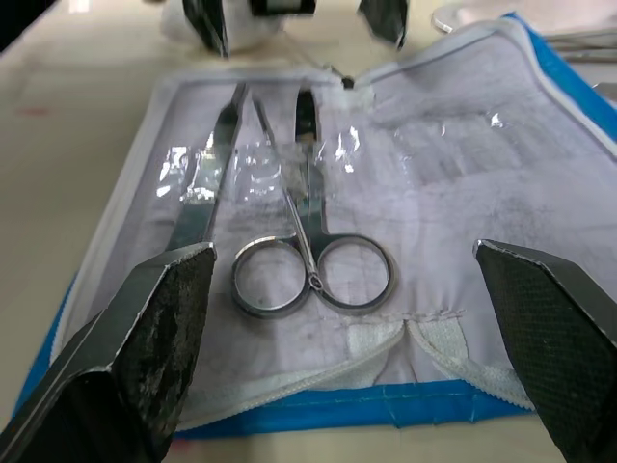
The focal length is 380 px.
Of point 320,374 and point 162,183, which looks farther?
point 162,183

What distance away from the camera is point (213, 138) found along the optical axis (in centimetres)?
14.7

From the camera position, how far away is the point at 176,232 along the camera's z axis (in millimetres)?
115

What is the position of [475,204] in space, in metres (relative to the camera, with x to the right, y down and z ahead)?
(0.052, -0.008, 0.119)

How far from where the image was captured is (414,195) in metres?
0.123

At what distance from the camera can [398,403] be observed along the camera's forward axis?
0.084 metres

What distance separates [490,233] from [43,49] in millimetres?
283

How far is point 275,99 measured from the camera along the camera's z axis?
0.558 feet

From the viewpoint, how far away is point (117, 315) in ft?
0.202

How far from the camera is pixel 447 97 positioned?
161mm

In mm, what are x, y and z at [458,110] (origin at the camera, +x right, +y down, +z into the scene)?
(61, -49, 155)

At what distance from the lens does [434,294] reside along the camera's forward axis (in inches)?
3.95

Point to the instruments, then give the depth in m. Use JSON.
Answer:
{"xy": [298, 252], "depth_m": 0.111}

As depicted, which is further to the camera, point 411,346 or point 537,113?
point 537,113

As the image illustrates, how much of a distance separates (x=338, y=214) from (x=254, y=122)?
6.2 cm

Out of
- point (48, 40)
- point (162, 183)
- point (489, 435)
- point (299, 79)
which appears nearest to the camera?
point (489, 435)

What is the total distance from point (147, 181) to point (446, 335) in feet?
0.344

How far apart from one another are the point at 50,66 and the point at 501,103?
0.247 meters
